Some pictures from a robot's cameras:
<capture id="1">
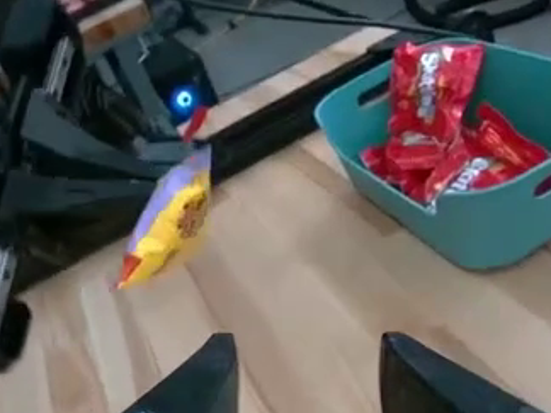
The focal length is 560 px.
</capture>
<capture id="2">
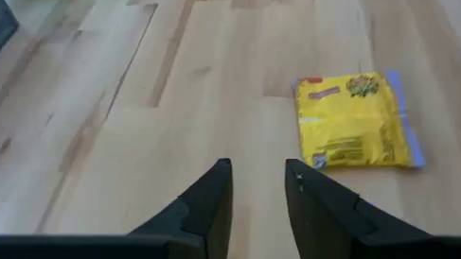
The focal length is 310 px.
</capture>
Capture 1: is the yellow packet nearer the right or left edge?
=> left
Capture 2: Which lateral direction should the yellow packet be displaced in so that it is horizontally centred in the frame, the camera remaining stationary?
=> left
